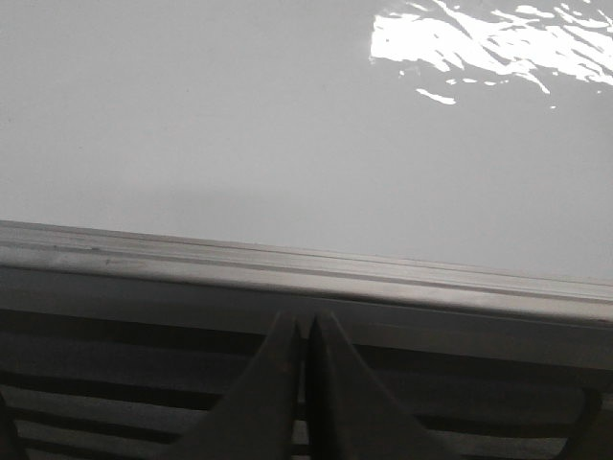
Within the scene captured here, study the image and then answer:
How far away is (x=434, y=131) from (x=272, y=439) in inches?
6.90

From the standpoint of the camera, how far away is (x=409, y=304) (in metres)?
0.201

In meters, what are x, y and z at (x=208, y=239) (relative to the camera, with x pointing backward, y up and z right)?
(-0.211, -0.013, -0.044)

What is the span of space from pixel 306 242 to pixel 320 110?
0.198 feet

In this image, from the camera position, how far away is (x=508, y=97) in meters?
0.216

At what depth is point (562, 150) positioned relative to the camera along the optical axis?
0.213 metres

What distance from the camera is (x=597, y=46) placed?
0.722 feet

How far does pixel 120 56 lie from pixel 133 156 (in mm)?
47

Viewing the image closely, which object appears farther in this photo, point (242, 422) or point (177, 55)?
point (177, 55)

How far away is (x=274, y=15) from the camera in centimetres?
21.8

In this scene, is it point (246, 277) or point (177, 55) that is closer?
point (246, 277)

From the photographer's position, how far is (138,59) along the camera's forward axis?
0.712ft

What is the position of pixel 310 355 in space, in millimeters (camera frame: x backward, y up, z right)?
(-102, -31, 1)

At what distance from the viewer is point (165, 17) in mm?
218

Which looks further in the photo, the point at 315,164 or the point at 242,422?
the point at 315,164

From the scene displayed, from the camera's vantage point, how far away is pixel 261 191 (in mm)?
213

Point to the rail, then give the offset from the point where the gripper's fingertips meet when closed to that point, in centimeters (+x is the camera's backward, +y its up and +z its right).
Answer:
(306, 273), offset (-8.6, 0.6, 0.0)

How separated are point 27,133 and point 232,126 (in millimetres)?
92
